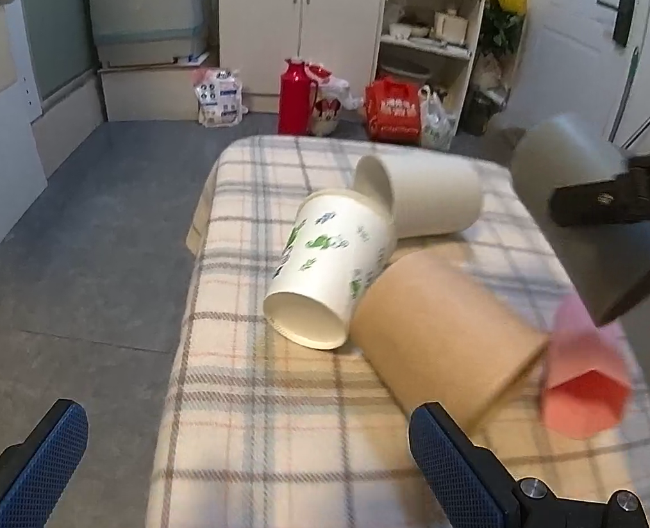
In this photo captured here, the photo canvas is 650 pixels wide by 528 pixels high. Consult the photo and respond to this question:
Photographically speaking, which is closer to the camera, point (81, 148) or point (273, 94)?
point (81, 148)

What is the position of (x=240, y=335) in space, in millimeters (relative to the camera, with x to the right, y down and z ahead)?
(-53, 45, 242)

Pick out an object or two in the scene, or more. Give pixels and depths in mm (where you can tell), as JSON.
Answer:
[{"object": "grey cup", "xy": [612, 264]}, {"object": "grey floor", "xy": [57, 264], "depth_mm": 925}, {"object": "plaid table", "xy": [294, 495], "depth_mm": 176}, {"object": "brown cup", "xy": [441, 335], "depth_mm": 178}, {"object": "plain white cup", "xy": [422, 194], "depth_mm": 297}, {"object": "pink cup", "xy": [583, 380]}]

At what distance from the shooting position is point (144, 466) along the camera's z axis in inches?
23.73

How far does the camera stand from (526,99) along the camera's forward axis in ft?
5.676

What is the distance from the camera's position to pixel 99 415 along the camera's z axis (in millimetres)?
653

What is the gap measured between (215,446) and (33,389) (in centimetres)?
74.8

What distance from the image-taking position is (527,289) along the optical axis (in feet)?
1.063

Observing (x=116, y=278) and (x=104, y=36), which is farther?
(x=104, y=36)

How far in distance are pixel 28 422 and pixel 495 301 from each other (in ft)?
2.787

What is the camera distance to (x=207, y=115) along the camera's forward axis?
161.4cm

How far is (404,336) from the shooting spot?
0.191 metres

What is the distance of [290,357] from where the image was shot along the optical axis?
9.34 inches

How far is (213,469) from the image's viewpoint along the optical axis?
17.7cm

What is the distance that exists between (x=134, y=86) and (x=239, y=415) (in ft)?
5.964

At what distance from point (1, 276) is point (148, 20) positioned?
1222mm

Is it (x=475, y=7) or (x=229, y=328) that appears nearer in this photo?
(x=229, y=328)

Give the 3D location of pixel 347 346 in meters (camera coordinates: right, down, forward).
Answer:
(0.015, 0.053, 0.251)
